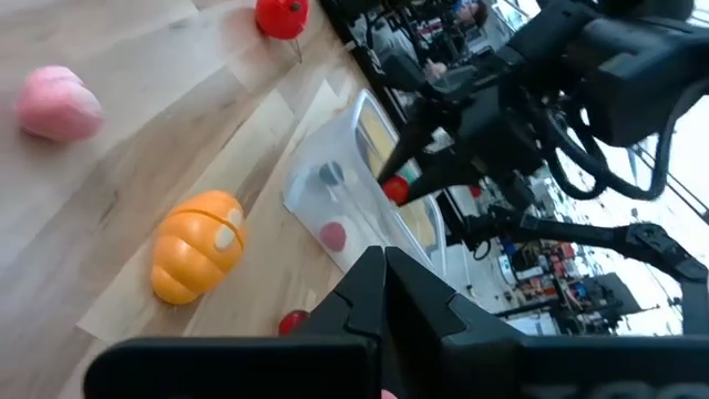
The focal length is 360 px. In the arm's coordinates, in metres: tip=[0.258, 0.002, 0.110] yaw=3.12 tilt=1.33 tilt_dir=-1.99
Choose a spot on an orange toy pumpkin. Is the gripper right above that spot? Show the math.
Orange toy pumpkin: pixel (197, 249)
Going straight down, the gripper lands at: (136, 353)
Error right in the image ≈ -0.004 m
Error up in the image ≈ 0.046 m
Image right, in the arm's axes = (cos(yaw), sin(yaw)) = (cos(3.12), sin(3.12)) = (-1.000, 0.022)
Image up, in the arm's axes = (-sin(yaw), cos(yaw)) = (-0.022, -1.000)
Move = error right × image right + error up × image up = -0.004 × (-1.000, 0.022) + 0.046 × (-0.022, -1.000) = (0.003, -0.046) m
Goal = tip + move = (0.258, 0.002) + (0.003, -0.046) = (0.261, -0.044) m
Distance to move = √(0.003² + (-0.046)²) = 0.046 m
Lined up (within 0.02 m)? 0.046 ≥ 0.02, so no
